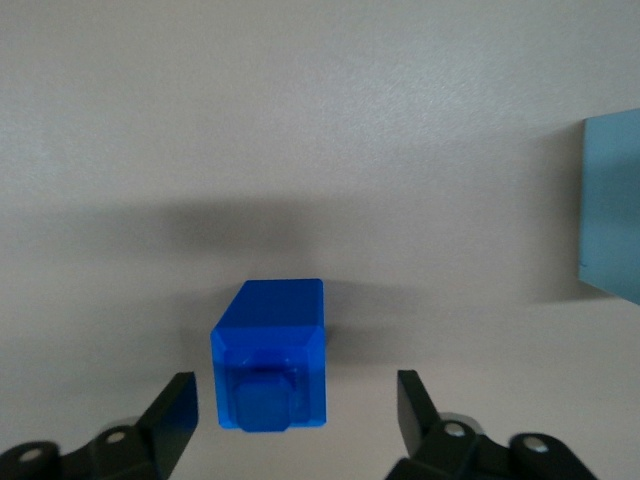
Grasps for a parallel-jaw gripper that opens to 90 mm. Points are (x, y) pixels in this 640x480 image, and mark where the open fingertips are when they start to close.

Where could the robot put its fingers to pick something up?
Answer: [[199, 356], [348, 353]]

